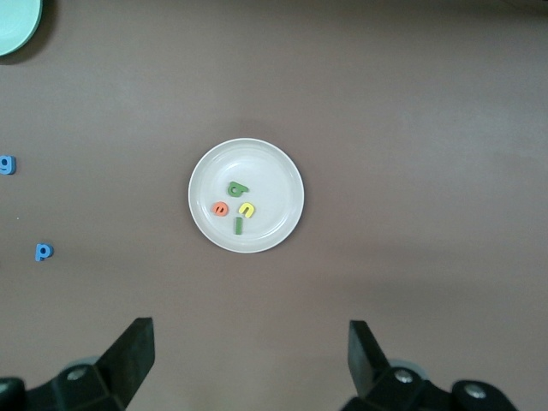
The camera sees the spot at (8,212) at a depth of 60 cm.
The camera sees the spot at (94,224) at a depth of 60 cm.
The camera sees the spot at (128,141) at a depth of 58 cm.
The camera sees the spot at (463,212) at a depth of 60 cm.
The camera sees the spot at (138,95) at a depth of 57 cm.
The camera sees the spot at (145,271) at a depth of 61 cm.
